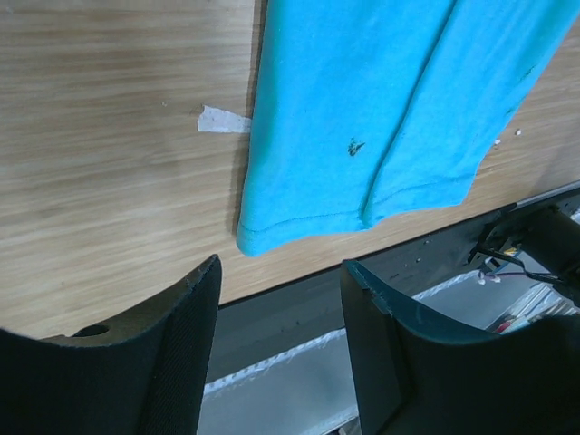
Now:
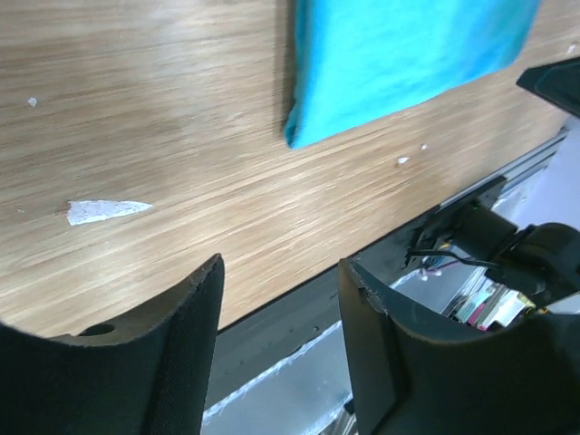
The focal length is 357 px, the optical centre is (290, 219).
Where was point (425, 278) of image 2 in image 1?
[482, 282]
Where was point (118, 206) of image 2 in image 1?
[240, 121]
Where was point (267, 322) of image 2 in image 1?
[330, 285]
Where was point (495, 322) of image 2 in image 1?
hidden
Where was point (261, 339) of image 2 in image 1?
[320, 302]
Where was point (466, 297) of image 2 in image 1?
[514, 318]
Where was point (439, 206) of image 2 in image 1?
[515, 204]
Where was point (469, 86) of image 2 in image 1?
out of view
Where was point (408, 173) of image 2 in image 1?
[495, 158]
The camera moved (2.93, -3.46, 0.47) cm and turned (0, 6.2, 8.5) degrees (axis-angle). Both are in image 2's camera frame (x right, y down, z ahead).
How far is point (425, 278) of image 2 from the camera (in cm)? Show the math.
Same point in image 1: (482, 282)
Lens distortion: small
Corrected for the turn = (482, 282) rotated by (0, -6.2, -8.5) degrees = (442, 254)
Shift in y = 254 - 278 = -24 px
Pixels from centre = 254 - 219 = 35 px
Depth = (focal length * move down - pixels from centre * move ahead) / shift = (357 * (-3.46) - 35 * 0.47) / (-24) = (-1235.22 - 16.45) / (-24) = -1251.67 / (-24) = 52.2 cm
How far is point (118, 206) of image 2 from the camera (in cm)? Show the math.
Same point in image 1: (240, 121)
Lens distortion: small
Corrected for the turn = (240, 121) rotated by (0, -6.2, -8.5) degrees = (186, 130)
Shift in y = 130 - 206 = -76 px
Pixels from centre = 130 - 219 = -89 px
Depth = (focal length * move down - pixels from centre * move ahead) / shift = (357 * (-3.46) - (-89) * 0.47) / (-76) = (-1235.22 - (-41.83)) / (-76) = -1193.39 / (-76) = 15.7 cm
